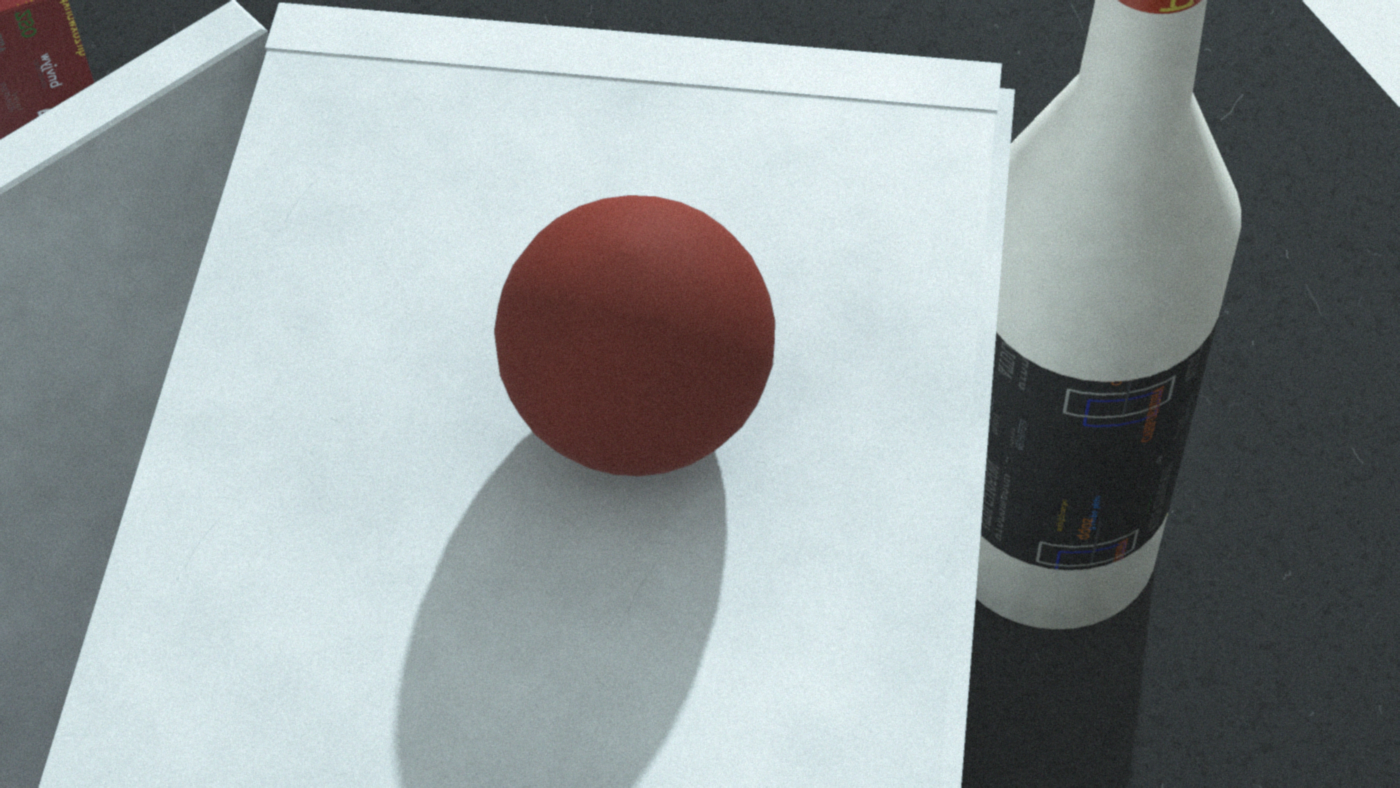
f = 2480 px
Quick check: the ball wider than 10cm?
no

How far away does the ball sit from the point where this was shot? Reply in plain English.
In camera coordinates, the ball has a depth of 47.4cm.

